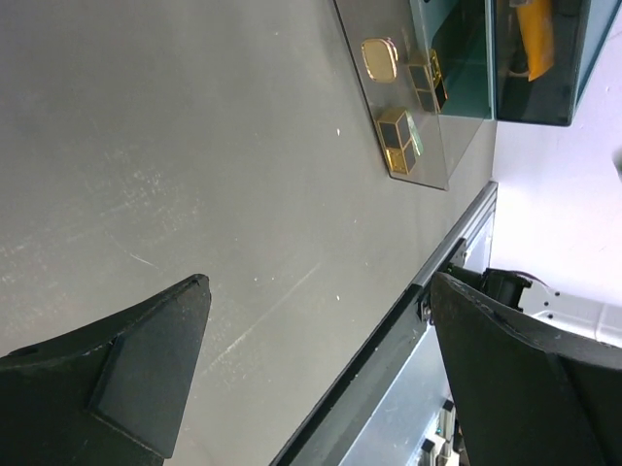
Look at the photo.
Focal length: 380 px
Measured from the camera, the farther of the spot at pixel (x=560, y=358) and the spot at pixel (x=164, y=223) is the spot at pixel (x=164, y=223).
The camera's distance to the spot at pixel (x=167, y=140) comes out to 226 mm.
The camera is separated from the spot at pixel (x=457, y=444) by 1070 mm.
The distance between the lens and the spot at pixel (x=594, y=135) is 710 mm.
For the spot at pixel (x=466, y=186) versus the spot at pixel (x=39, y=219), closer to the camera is the spot at pixel (x=39, y=219).
